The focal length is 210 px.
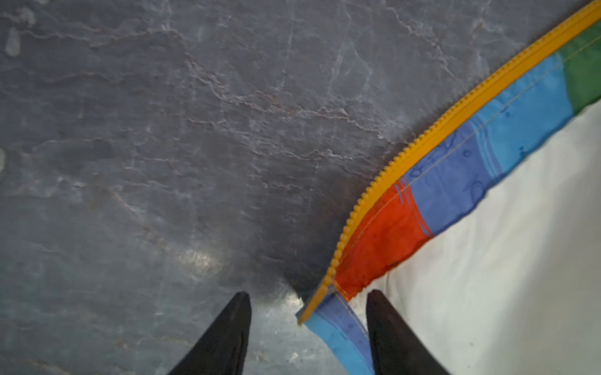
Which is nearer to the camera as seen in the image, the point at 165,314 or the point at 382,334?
the point at 382,334

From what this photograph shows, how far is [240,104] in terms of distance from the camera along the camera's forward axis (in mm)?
98

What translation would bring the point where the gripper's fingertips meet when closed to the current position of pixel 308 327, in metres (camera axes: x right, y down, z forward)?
(0.004, 0.017, 0.012)

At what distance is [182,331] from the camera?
106 millimetres

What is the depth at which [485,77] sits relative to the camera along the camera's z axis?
109 millimetres

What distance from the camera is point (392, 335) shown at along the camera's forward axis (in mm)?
74

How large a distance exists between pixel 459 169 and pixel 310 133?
0.261 feet

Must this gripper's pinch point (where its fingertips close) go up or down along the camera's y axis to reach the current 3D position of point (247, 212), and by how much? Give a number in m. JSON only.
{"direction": "up", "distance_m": 0.038}

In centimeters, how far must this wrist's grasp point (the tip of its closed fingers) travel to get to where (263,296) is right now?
2.5

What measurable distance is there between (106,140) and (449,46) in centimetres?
16.7

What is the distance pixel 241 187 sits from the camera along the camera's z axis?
0.334 ft

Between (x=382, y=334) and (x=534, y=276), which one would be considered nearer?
(x=382, y=334)

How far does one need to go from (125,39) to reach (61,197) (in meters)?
0.070

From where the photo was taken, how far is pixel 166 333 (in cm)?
10.5

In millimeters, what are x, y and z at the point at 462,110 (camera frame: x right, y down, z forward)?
(80, -35, 106)

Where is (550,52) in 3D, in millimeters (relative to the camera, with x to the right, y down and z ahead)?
(127, -64, 108)

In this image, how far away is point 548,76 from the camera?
11.1cm

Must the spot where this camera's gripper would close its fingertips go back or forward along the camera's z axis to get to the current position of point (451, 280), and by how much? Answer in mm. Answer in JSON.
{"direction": "forward", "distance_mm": 22}

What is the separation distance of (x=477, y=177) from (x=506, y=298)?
7.0 centimetres

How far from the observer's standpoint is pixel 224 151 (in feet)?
0.325

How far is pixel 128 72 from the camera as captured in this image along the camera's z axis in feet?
0.299

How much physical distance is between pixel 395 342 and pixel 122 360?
0.422 ft

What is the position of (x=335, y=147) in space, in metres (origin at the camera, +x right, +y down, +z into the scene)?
(0.016, -0.017, 0.105)

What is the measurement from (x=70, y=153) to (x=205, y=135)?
0.188 feet
